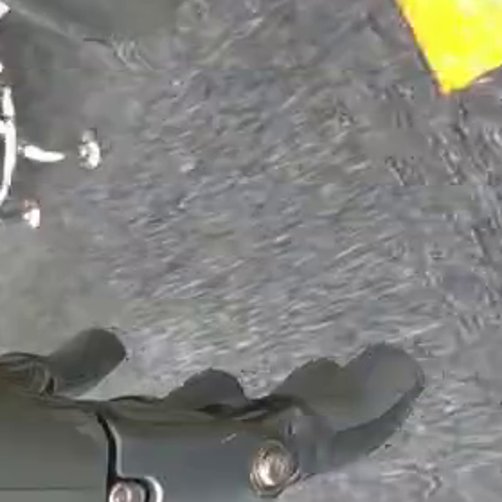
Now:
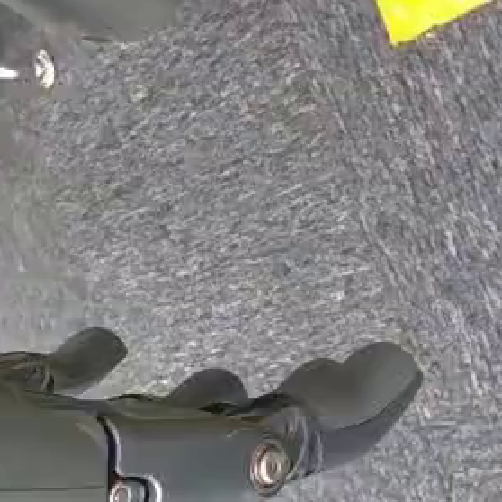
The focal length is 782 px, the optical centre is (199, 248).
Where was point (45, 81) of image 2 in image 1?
[91, 162]
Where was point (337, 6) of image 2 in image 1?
[382, 60]
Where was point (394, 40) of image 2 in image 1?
[446, 89]
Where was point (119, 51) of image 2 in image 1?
[165, 124]
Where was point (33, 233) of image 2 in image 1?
[86, 313]
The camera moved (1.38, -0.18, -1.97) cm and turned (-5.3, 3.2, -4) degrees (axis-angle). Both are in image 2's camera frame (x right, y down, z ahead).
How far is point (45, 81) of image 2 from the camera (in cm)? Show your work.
In image 1: (91, 162)
Lens distortion: small
Without the rotation = (91, 162) rotated by (5.3, -3.2, 4) degrees = (53, 78)
Shift in x = 53 - 45 = 8 px, too small to triangulate
Depth by eye: about 100.6 cm
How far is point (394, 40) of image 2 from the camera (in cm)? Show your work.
In image 1: (446, 89)
Lens distortion: small
Without the rotation = (446, 89) rotated by (5.3, -3.2, 4) degrees = (417, 32)
Shift in x = 417 - 394 = 23 px
Pixels from centre = 417 - 199 = 218 px
Depth = (focal length * move right - pixels from centre * move ahead) / shift = (782 * 1.38 - 218 * (-1.97)) / 23 = (1079.16 - (-429.46)) / 23 = 1508.62 / 23 = 65.6 cm
